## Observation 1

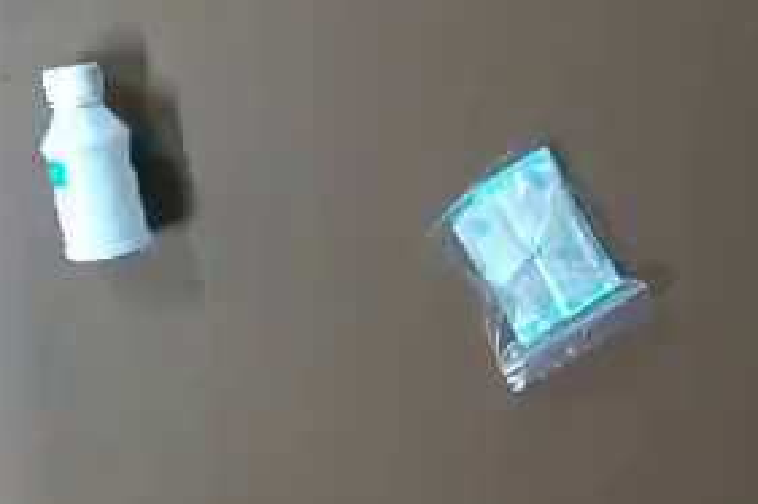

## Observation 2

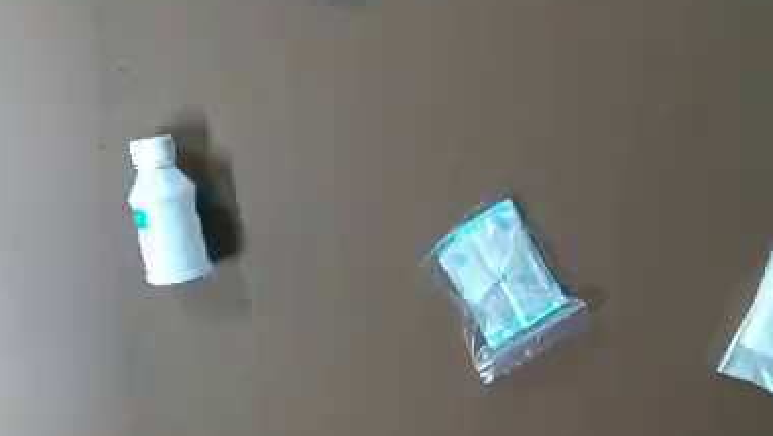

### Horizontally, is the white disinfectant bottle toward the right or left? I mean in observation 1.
left

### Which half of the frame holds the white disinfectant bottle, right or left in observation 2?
left

